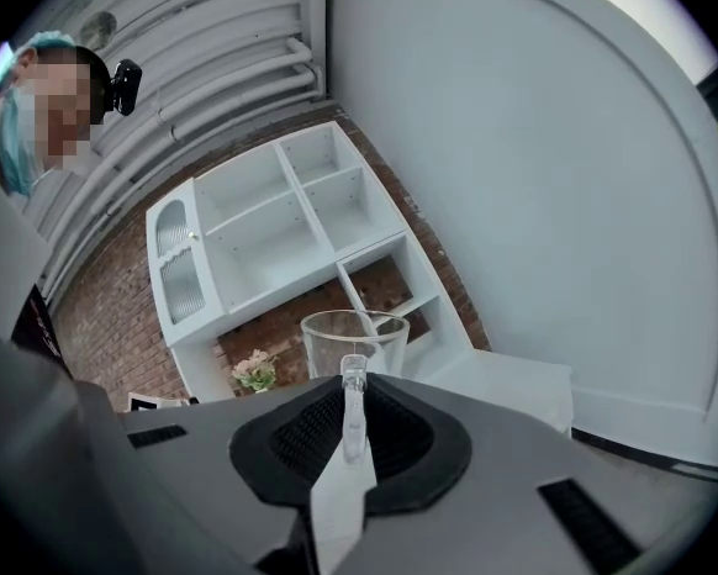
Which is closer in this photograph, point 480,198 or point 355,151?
point 480,198

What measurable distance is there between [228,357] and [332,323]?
977 mm

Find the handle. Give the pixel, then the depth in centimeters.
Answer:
[354, 404], 9.8 centimeters

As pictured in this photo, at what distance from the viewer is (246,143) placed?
3.313 feet

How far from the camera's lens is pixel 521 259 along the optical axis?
0.583 metres

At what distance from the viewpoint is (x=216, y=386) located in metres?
0.641

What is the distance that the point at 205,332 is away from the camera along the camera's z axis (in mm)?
588

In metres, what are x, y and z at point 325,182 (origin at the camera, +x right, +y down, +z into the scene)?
(-0.134, -0.418, 0.671)

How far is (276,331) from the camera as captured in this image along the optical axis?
85.1 centimetres

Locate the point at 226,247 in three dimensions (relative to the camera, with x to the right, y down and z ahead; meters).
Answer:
(-0.589, -0.177, 0.713)

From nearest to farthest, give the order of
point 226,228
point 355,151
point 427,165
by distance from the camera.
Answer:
1. point 226,228
2. point 355,151
3. point 427,165

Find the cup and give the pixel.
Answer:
[350, 343]

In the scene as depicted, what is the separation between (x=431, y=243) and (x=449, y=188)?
13.00 inches

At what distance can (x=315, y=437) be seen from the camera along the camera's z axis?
2.92 inches

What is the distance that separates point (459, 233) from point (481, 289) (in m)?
0.308

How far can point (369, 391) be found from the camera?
98mm

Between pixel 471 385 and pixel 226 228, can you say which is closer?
pixel 471 385

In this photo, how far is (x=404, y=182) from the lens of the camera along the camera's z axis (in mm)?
1024

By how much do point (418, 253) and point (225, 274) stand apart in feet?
2.455
